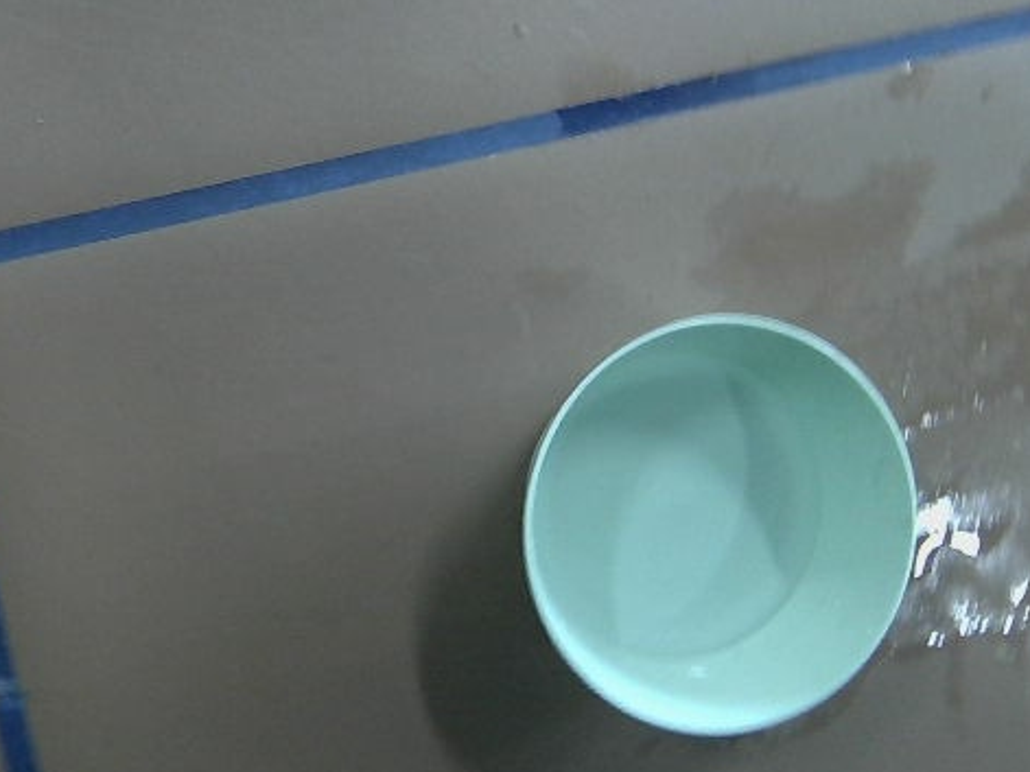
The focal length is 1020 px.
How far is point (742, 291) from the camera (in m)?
0.341
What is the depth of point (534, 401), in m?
0.333
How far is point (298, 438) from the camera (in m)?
0.324
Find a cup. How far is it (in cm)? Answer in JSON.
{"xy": [722, 512], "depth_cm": 33.6}
